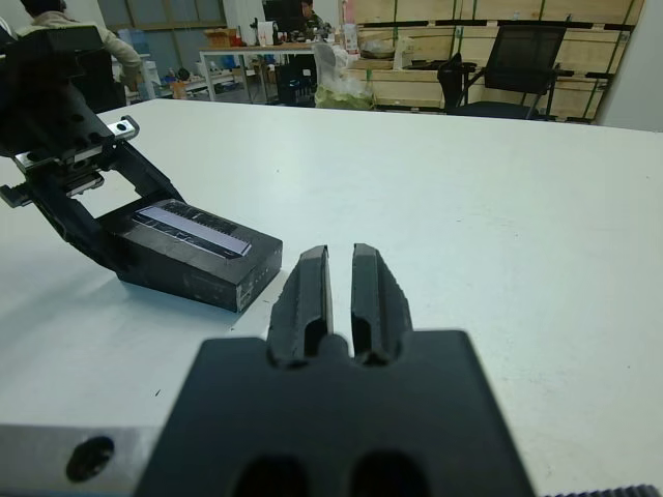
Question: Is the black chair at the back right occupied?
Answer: No, the chair is empty.

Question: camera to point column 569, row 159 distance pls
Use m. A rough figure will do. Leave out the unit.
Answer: 0.39

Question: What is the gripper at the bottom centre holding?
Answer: Nothing

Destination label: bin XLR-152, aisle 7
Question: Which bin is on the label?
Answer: XLR-152

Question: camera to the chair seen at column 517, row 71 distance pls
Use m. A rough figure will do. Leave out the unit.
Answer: 1.90

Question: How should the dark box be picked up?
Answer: Grip it firmly by its sides

